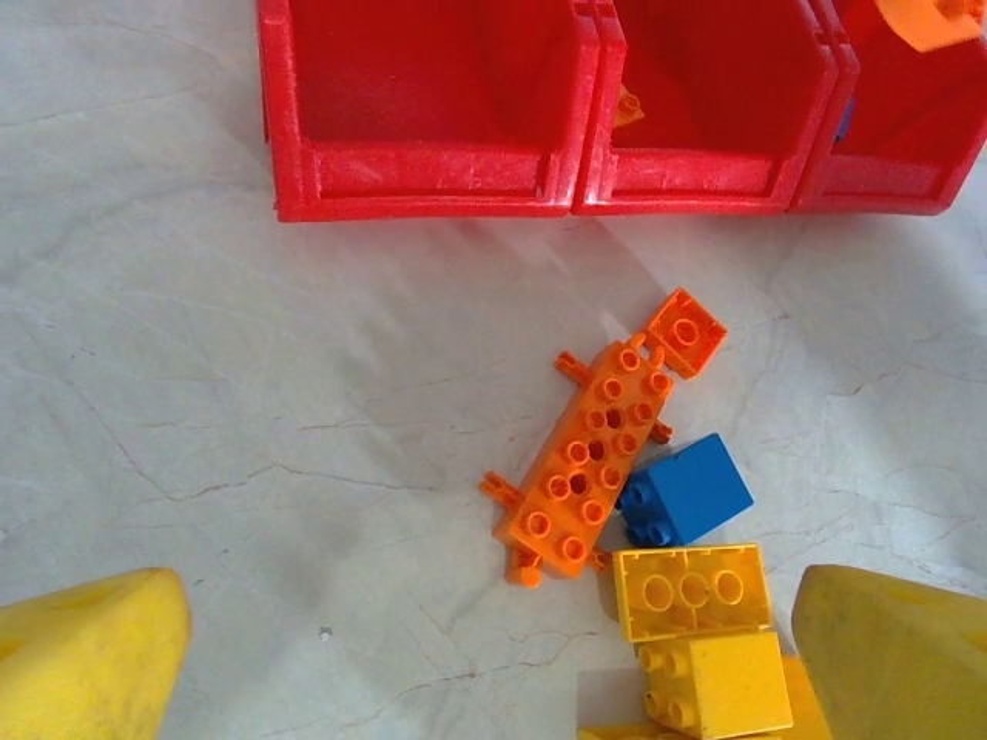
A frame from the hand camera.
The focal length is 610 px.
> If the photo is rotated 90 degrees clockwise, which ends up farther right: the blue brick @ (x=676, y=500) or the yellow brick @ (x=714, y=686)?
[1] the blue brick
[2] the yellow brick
[1]
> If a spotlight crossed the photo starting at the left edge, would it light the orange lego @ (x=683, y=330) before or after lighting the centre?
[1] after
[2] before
[1]
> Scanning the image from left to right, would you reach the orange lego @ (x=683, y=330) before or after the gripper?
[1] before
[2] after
[2]
